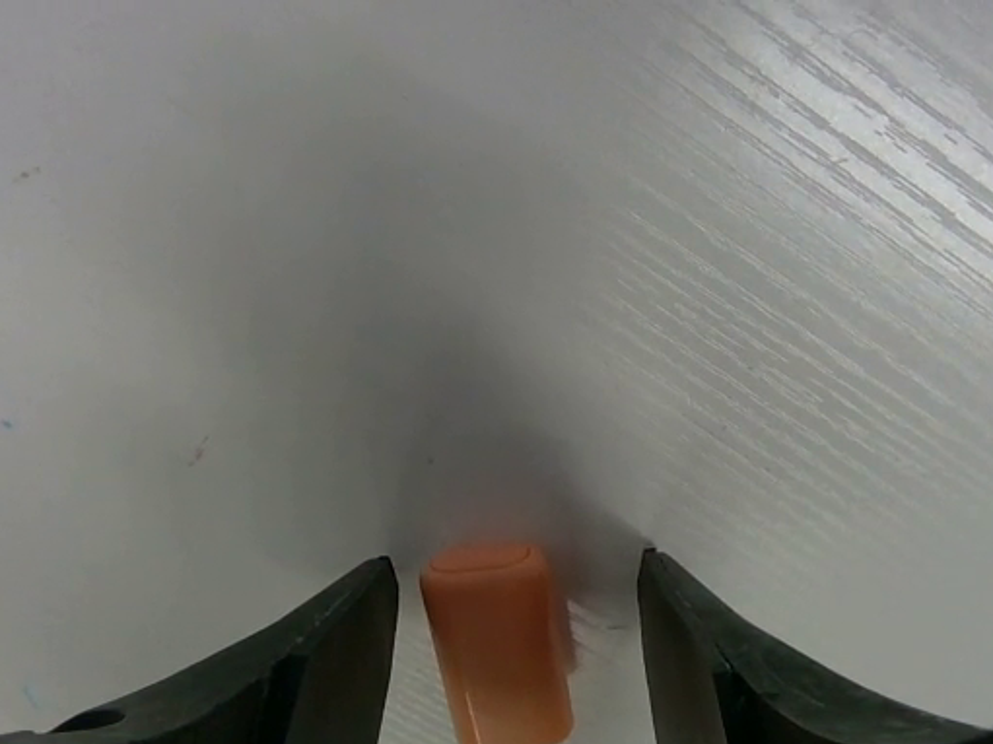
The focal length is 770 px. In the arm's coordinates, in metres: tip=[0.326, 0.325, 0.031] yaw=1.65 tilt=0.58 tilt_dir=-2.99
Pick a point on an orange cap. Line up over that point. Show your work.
Orange cap: pixel (494, 607)
Spot straight below the gripper: (517, 571)
Gap right in the picture ~ -0.003 m
Gap up in the picture ~ -0.001 m
Picture right, in the arm's axes = (cos(yaw), sin(yaw)) = (cos(1.65), sin(1.65)) = (-0.079, 0.997)
Picture up, in the arm's axes = (-sin(yaw), cos(yaw)) = (-0.997, -0.079)
Move = gap right * picture right + gap up * picture up = -0.003 * (-0.079, 0.997) + (-0.001) * (-0.997, -0.079) = (0.001, -0.003) m
New position = tip + move = (0.326, 0.325) + (0.001, -0.003) = (0.327, 0.322) m
Distance to move = sqrt(0.001**2 + (-0.003)**2) = 0.003 m
Lined up already (within 0.02 m)? 0.003 < 0.02, so yes
